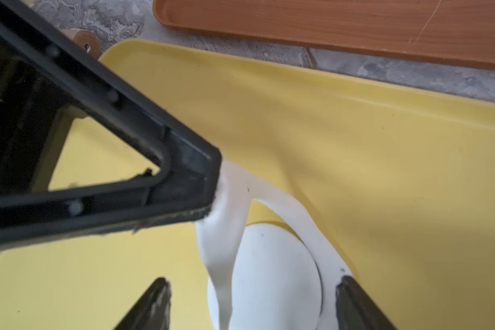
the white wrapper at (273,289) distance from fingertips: 0.058 m
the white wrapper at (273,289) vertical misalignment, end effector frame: 0.046 m down
